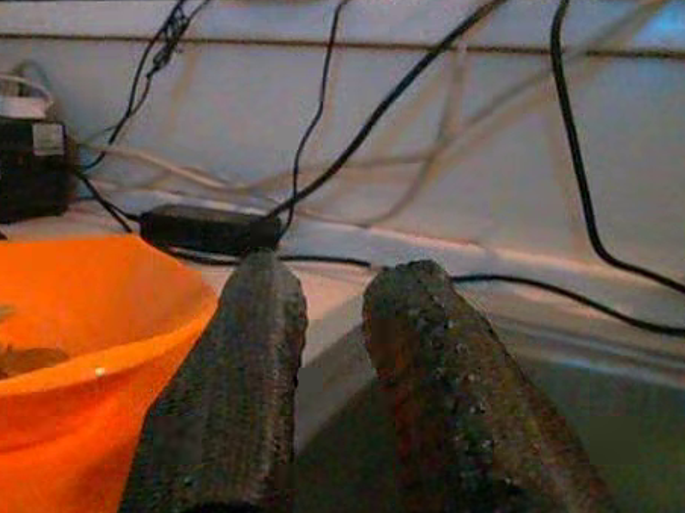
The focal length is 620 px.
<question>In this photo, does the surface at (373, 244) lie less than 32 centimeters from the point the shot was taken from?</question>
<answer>no</answer>
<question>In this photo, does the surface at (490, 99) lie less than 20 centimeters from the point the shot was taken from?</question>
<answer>no</answer>
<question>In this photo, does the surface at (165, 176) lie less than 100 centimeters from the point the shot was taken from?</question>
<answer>yes</answer>
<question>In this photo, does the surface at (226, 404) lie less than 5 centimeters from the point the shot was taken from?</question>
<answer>no</answer>
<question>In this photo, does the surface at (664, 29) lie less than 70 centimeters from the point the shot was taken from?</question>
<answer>yes</answer>
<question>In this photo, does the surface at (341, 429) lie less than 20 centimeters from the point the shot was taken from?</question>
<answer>no</answer>
